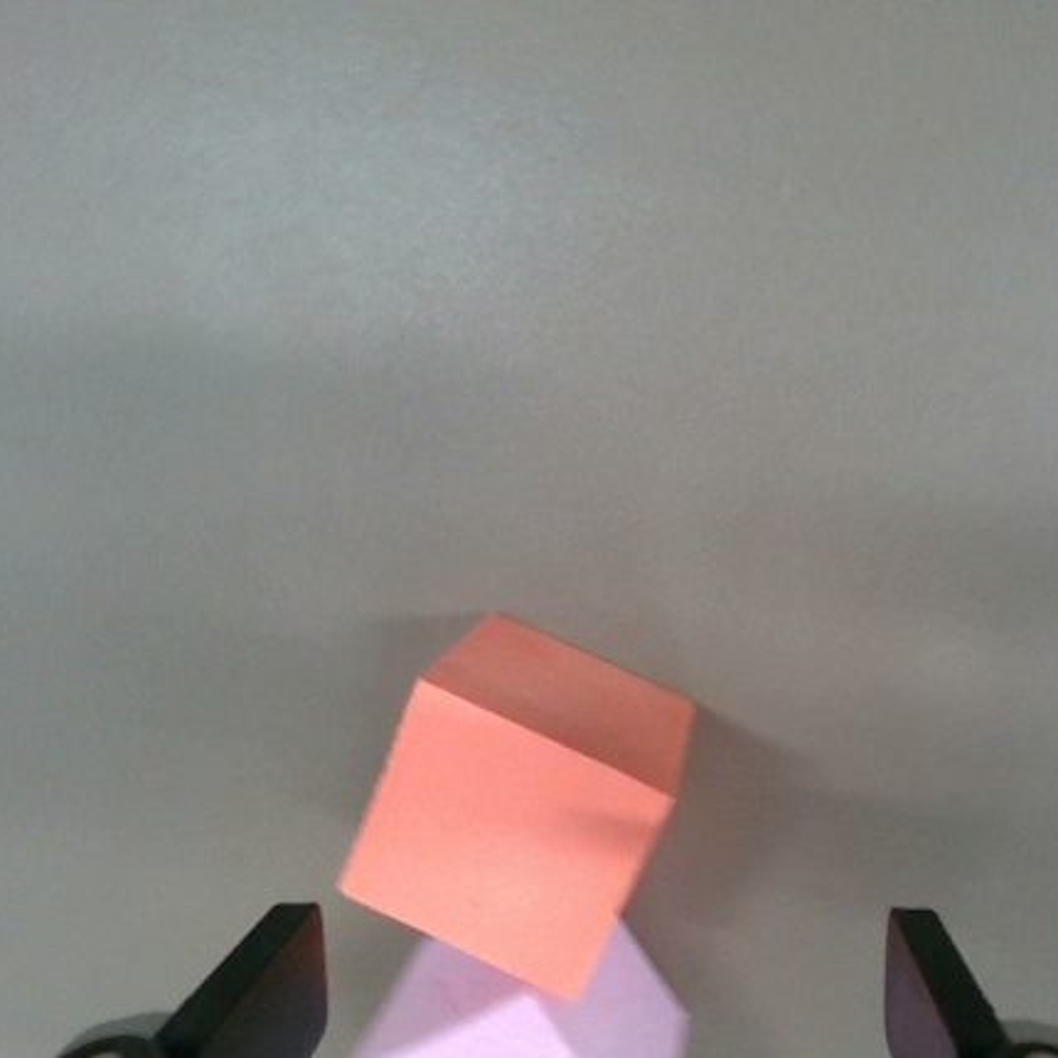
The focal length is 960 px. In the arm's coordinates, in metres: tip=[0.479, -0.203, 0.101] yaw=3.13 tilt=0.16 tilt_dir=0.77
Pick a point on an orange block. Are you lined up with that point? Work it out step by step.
Orange block: pixel (527, 788)
Going straight down, the gripper lands at: (642, 838)
Gap right in the image ~ -0.025 m
Gap up in the image ~ 0.011 m
Image right, in the arm's axes = (cos(yaw), sin(yaw)) = (cos(3.13), sin(3.13)) = (-1.000, 0.012)
Image up, in the arm's axes = (-sin(yaw), cos(yaw)) = (-0.012, -1.000)
Move = gap right * image right + gap up * image up = -0.025 * (-1.000, 0.012) + 0.011 * (-0.012, -1.000) = (0.025, -0.011) m
Target = tip + move = (0.479, -0.203) + (0.025, -0.011) = (0.504, -0.214) m
Distance to move = sqrt(0.025**2 + (-0.011)**2) = 0.027 m
Lined up (within 0.02 m)? 0.027 >= 0.02, so no
